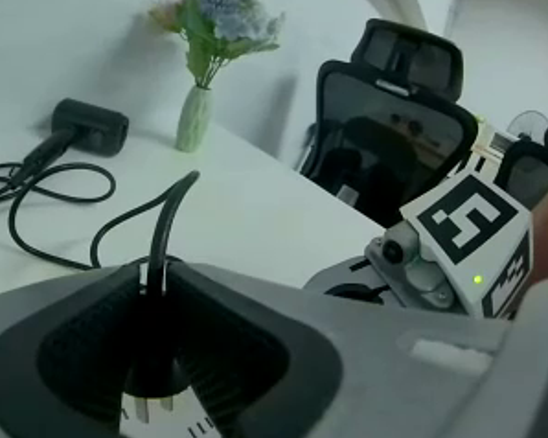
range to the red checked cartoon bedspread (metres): not found
the surface at (92,168) distance from the surface at (72,229) (metres): 0.129
sensor-to-black plug distance (metres): 0.111
Euclidean distance the surface at (392,4) to the surface at (74,161) (metres): 1.973
